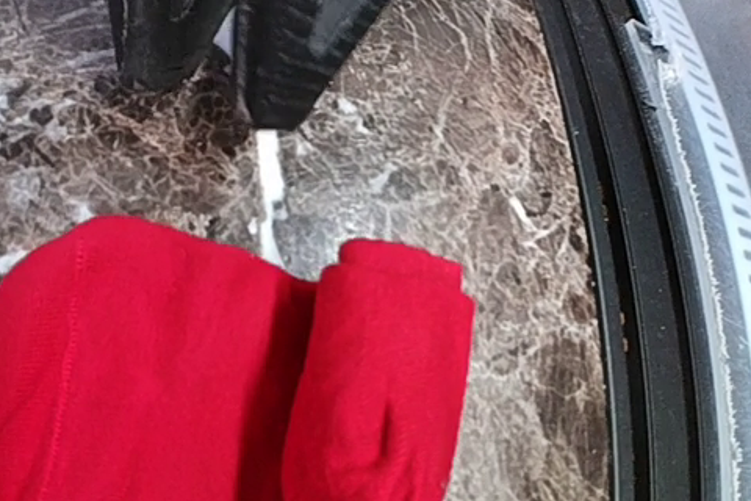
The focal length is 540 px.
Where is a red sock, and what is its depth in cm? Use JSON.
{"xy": [374, 421], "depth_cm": 8.1}
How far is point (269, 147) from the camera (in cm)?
12.3
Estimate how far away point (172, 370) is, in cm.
9.5
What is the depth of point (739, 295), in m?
0.18
